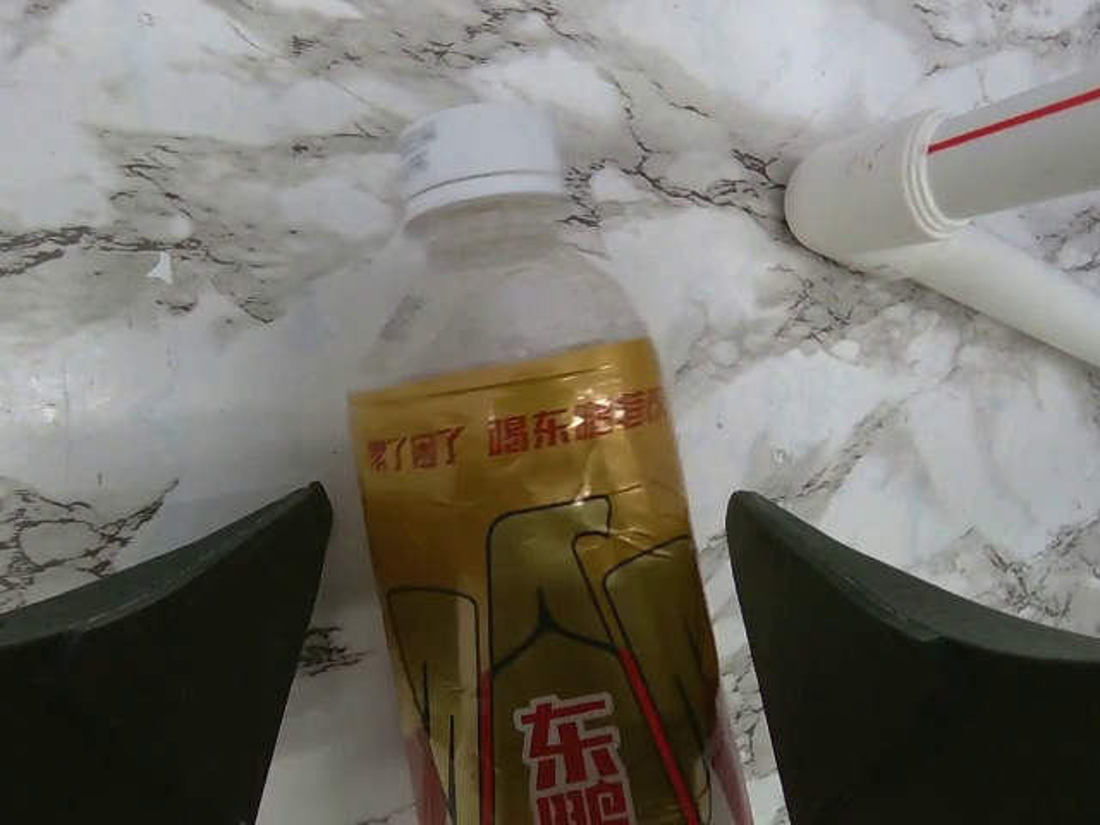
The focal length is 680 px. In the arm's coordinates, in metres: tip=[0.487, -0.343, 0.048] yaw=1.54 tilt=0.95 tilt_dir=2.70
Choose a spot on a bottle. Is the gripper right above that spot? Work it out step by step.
Bottle: at (552, 643)
Where the gripper would land: (525, 506)
Gap right in the picture: about -0.015 m, ignoring height (the point only appears right of the landing spot because of the viewpoint)
Gap up in the picture: about -0.015 m
Picture right, in the arm's axes = (cos(yaw), sin(yaw)) = (cos(1.54), sin(1.54)) = (0.031, 1.000)
Picture up, in the arm's axes = (-sin(yaw), cos(yaw)) = (-1.000, 0.031)
Move = gap right * picture right + gap up * picture up = -0.015 * (0.031, 1.000) + (-0.015) * (-1.000, 0.031) = (0.015, -0.015) m
Target = tip + move = (0.487, -0.343) + (0.015, -0.015) = (0.502, -0.358) m
Length of the move = sqrt(0.015^2 + (-0.015)^2) = 0.021 m
Lined up (within 0.02 m)? 0.021 >= 0.02, so no
